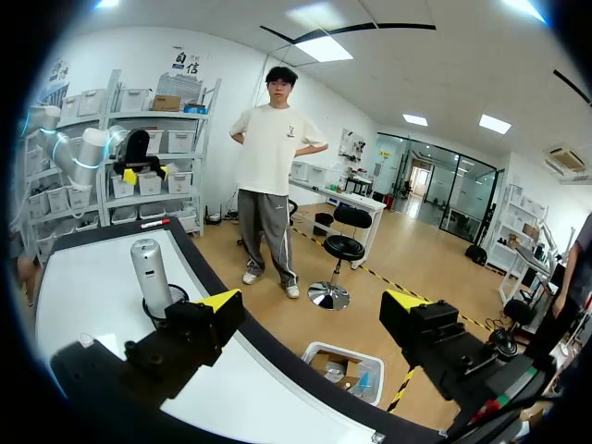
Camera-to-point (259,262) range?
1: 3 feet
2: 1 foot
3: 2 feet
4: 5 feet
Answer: 4
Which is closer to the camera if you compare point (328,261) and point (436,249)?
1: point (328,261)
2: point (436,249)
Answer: 1
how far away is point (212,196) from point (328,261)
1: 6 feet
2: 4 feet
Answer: 1
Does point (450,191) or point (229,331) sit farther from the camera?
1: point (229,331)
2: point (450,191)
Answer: 2
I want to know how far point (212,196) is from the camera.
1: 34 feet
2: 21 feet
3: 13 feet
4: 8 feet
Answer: 4
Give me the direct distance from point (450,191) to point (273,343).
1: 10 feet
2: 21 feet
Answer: 2
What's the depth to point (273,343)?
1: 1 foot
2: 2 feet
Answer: 1
